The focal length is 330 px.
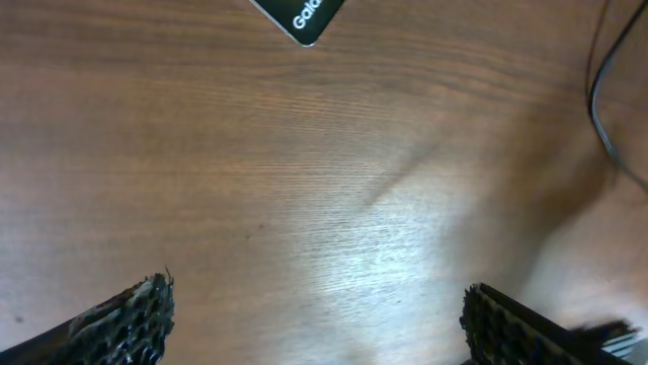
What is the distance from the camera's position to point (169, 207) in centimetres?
20.8

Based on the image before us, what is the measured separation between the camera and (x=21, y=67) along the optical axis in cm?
15.9

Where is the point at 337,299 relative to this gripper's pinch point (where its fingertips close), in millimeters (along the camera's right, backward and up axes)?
(12, -193, -68)

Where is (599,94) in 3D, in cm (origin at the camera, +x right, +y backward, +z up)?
(26.9, -31.8, 8.6)

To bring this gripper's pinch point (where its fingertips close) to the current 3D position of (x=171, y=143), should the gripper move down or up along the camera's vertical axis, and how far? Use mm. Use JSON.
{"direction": "up", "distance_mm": 57}

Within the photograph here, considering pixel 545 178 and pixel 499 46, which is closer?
pixel 499 46

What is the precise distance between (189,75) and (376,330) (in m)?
0.276

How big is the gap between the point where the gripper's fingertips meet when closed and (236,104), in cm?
14.4

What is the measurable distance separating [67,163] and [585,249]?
53.7 cm

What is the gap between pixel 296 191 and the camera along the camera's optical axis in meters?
0.236

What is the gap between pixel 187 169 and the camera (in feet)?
0.671

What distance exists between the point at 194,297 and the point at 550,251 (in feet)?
1.278

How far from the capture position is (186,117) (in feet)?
0.636

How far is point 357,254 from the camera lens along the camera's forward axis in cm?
27.8

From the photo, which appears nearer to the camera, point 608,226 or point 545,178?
point 545,178

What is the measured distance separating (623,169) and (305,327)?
0.402m

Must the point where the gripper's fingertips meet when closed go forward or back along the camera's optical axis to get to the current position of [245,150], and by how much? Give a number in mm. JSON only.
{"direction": "forward", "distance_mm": 118}

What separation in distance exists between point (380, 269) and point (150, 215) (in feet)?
0.624

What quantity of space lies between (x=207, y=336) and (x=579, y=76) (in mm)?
394

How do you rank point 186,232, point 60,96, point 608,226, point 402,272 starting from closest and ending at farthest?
1. point 60,96
2. point 186,232
3. point 402,272
4. point 608,226

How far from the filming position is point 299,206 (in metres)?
0.241

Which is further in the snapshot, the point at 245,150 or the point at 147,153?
the point at 245,150

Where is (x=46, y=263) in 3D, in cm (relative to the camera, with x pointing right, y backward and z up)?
(-16.6, -19.3, -4.8)

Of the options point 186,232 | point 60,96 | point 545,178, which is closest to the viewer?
point 60,96

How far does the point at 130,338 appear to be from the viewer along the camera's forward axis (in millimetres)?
75

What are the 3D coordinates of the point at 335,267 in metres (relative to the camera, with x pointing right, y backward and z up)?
(0.009, -0.274, -0.070)

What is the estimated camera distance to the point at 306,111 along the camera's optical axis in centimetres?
21.8
